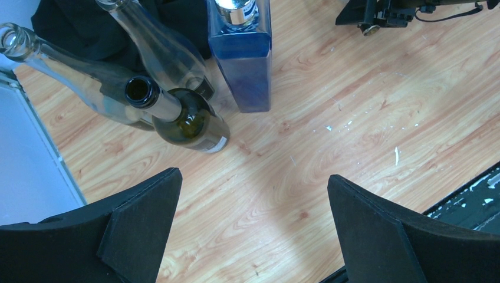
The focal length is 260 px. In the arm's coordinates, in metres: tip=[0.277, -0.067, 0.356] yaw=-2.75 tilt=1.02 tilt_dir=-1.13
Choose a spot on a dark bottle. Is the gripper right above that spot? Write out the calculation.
Dark bottle: at (190, 126)
Going straight down, the gripper lands at: (268, 179)
Error right in the picture ≈ -0.090 m
Error up in the picture ≈ 0.060 m
Picture right, in the arm's axes = (cos(yaw), sin(yaw)) = (cos(-2.75), sin(-2.75)) = (-0.924, -0.382)
Picture up, in the arm's axes = (-sin(yaw), cos(yaw)) = (0.382, -0.924)
Move = error right × picture right + error up × picture up = -0.090 × (-0.924, -0.382) + 0.060 × (0.382, -0.924) = (0.106, -0.021) m
Target = tip + move = (0.277, -0.067) + (0.106, -0.021) = (0.383, -0.088) m
Length of the move = √(0.106² + (-0.021)²) = 0.108 m
Lined up (within 0.02 m)? 0.108 ≥ 0.02, so no
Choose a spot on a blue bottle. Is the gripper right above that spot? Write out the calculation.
Blue bottle: at (238, 17)
Going straight down, the gripper lands at: (268, 179)
Error right in the picture ≈ -0.019 m
Error up in the picture ≈ 0.131 m
Picture right, in the arm's axes = (cos(yaw), sin(yaw)) = (cos(-2.75), sin(-2.75)) = (-0.924, -0.382)
Picture up, in the arm's axes = (-sin(yaw), cos(yaw)) = (0.382, -0.924)
Move = error right × picture right + error up × picture up = -0.019 × (-0.924, -0.382) + 0.131 × (0.382, -0.924) = (0.068, -0.114) m
Target = tip + move = (0.277, -0.067) + (0.068, -0.114) = (0.345, -0.181) m
Length of the move = √(0.068² + (-0.114)²) = 0.133 m
Lined up (within 0.02 m)? 0.133 ≥ 0.02, so no
